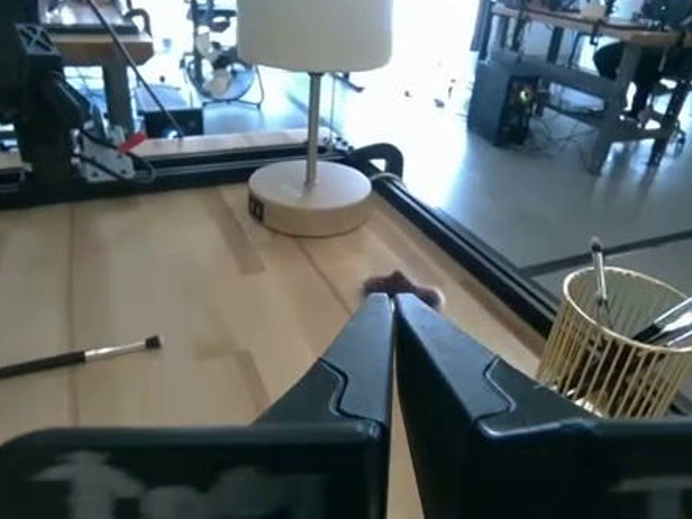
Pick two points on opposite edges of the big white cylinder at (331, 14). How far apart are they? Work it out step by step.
True size: about 13.7 cm
Opposite edges: (239, 14), (391, 14)
Apparent size = 391 - 239 = 152 px
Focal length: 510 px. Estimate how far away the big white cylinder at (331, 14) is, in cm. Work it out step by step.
Depth = focal length * true size / apparent size = 510 * 13.7 / 152 = 46.0 cm
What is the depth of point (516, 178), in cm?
297.0
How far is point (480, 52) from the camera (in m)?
3.82
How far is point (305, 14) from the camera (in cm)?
43.3
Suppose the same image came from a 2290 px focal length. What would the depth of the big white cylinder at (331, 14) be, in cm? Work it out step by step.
Depth = focal length * true size / apparent size = 2290 * 13.7 / 152 = 206.4 cm
